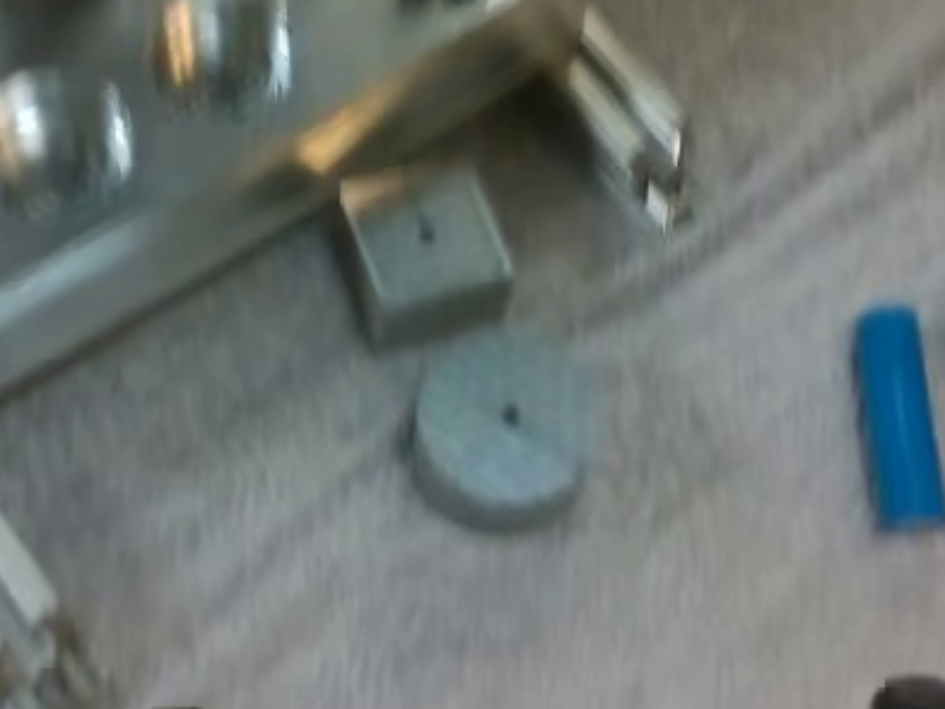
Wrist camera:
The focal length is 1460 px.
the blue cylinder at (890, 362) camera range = 42 cm
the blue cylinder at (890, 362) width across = 2 cm
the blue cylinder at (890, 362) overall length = 7 cm
